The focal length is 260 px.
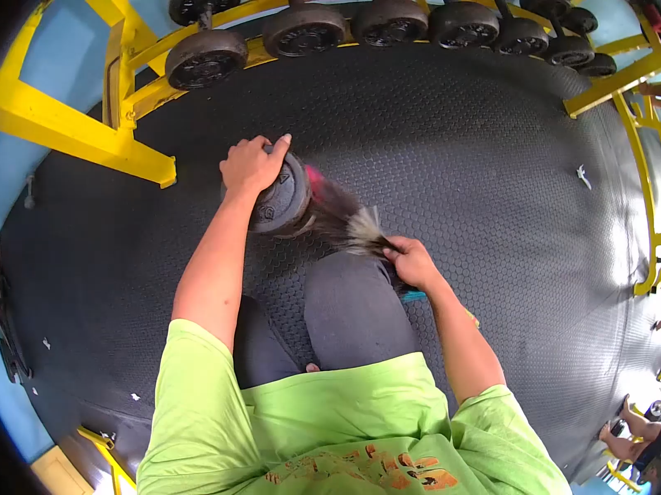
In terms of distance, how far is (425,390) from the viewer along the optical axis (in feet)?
0.996

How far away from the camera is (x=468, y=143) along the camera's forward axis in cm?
62.2

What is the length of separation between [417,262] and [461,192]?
0.364 m

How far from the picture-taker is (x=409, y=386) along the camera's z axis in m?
0.304

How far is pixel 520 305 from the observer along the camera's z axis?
2.059 feet

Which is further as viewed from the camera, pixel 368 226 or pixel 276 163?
pixel 368 226

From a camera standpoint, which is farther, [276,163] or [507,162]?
[507,162]

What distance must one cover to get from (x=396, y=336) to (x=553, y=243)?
0.745 meters

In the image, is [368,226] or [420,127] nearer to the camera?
[368,226]

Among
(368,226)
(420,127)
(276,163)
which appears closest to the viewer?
(276,163)

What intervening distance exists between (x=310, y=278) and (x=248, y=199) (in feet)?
0.478

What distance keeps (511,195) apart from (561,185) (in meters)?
0.298

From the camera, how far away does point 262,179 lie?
369 mm

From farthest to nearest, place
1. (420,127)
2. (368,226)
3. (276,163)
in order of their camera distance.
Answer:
(420,127) > (368,226) > (276,163)

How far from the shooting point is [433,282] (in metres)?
0.374

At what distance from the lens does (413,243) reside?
42.8cm

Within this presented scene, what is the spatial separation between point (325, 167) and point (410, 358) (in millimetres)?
492

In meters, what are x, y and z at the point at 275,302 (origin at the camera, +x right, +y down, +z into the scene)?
(-0.142, 0.141, 0.634)

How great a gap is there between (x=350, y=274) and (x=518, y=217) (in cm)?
63.2

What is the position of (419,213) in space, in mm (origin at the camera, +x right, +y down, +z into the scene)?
(228, -89, 628)

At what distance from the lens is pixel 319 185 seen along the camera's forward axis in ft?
1.535

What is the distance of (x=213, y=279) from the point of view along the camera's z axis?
273mm

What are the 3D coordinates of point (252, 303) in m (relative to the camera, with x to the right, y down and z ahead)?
(-0.157, 0.113, 0.488)
